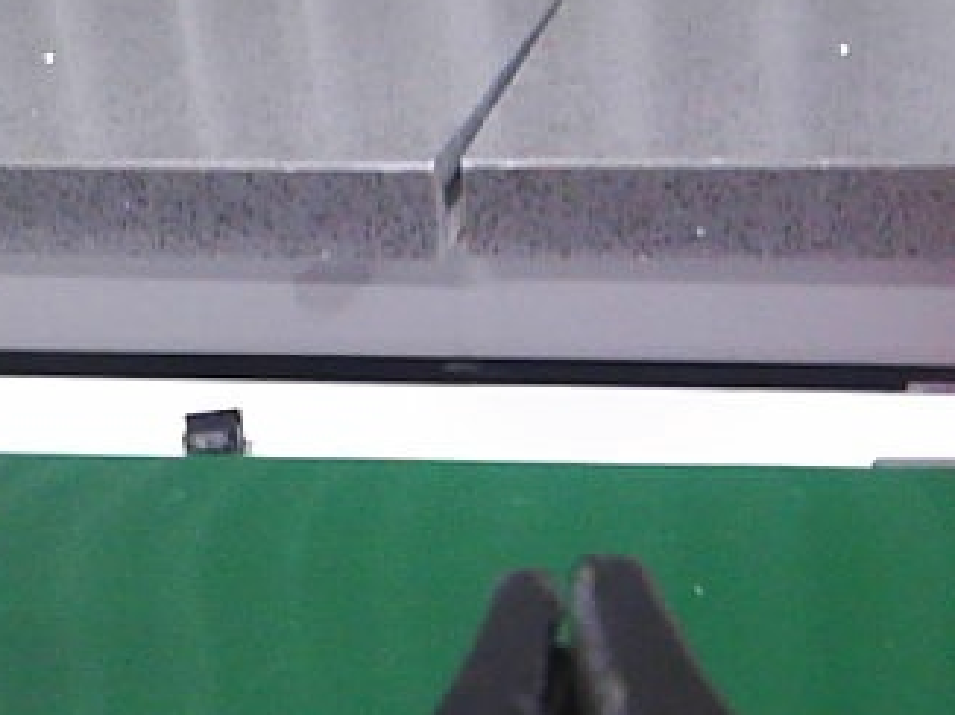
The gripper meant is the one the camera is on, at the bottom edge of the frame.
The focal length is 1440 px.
The range from the camera to the green conveyor belt @ (x=74, y=672) is three hundred fifteen millimetres.
In this image, the green conveyor belt @ (x=74, y=672) sits on the gripper's left.
